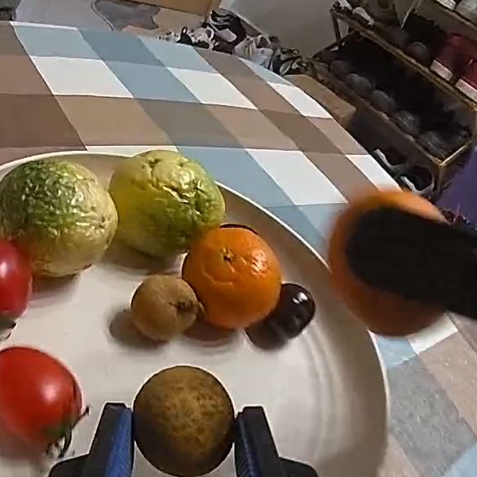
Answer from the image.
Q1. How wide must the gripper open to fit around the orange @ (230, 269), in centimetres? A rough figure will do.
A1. around 4 centimetres

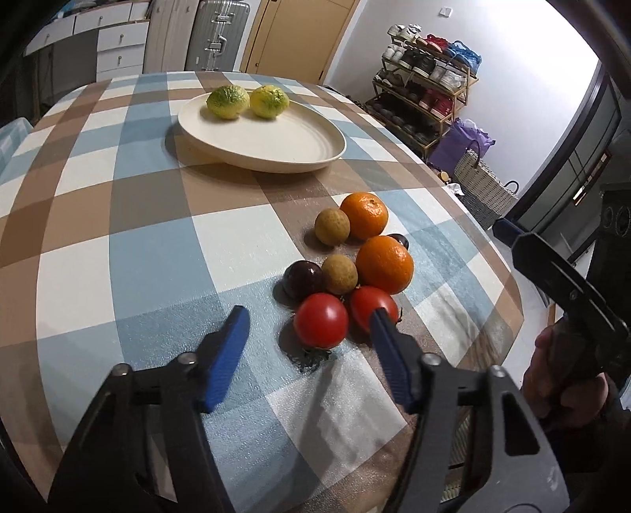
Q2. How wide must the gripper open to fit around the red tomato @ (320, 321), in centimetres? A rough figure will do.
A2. around 3 centimetres

